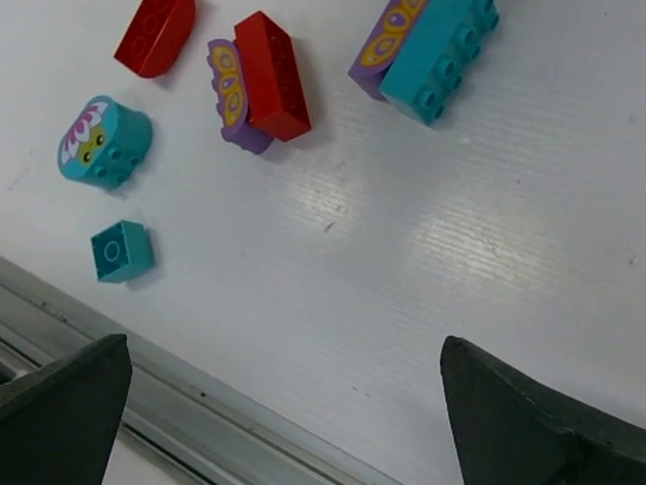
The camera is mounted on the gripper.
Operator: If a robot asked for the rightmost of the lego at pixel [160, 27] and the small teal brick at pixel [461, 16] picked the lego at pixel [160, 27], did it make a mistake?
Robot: yes
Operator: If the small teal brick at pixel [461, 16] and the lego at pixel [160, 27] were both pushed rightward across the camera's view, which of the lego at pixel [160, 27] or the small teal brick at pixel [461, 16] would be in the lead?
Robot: the small teal brick
